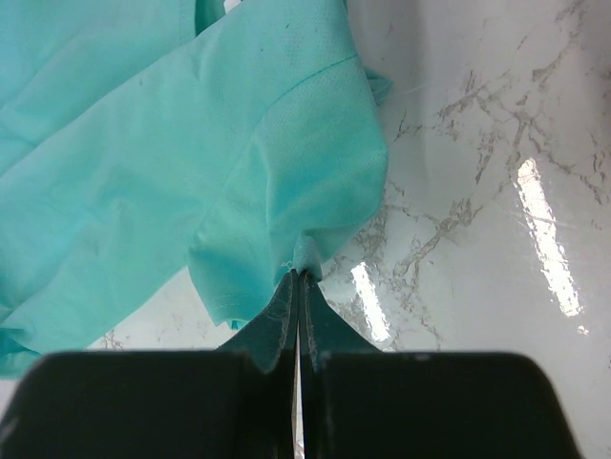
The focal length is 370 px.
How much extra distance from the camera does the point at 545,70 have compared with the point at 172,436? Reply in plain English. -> Along the optical axis, the point at 545,70 is offset behind the point at 172,436 by 13.8 centimetres.
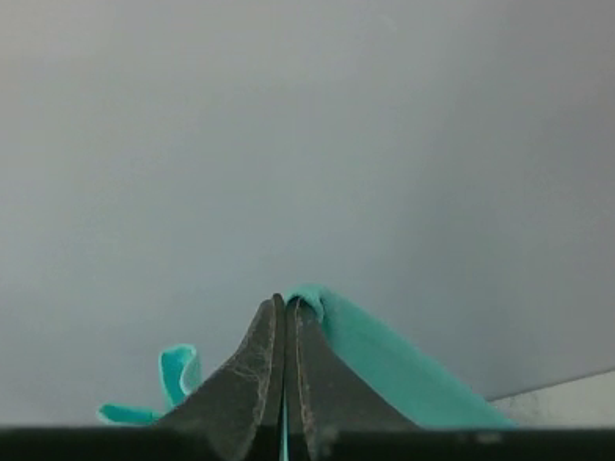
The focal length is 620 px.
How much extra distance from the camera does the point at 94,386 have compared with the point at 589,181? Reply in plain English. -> Along the optical axis, the point at 94,386 is offset behind the point at 589,181 by 19.2 centimetres.
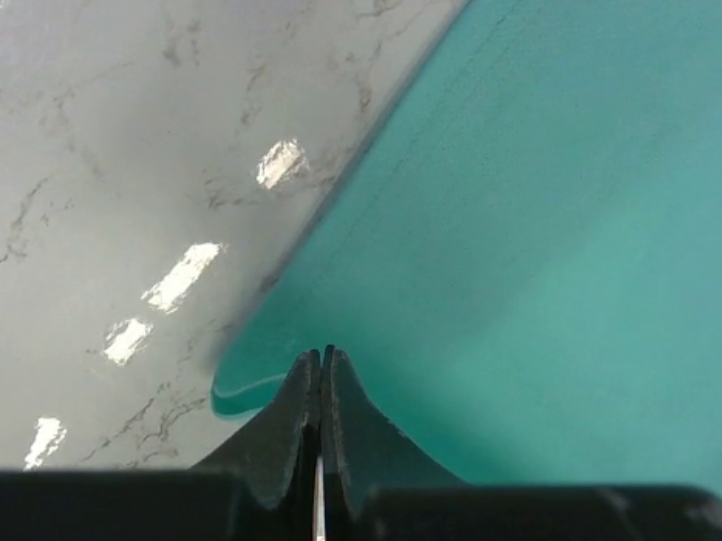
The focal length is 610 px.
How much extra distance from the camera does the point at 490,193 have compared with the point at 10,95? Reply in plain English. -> Along the optical axis, the point at 490,193 is offset behind the point at 10,95 by 5.7 centimetres.
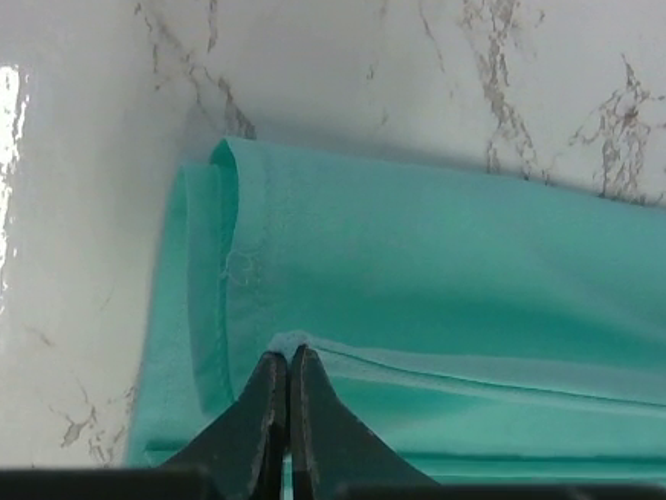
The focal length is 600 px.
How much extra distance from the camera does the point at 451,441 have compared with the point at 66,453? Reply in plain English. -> Along the optical axis, the point at 451,441 is offset behind the point at 66,453 by 5.7 centimetres.
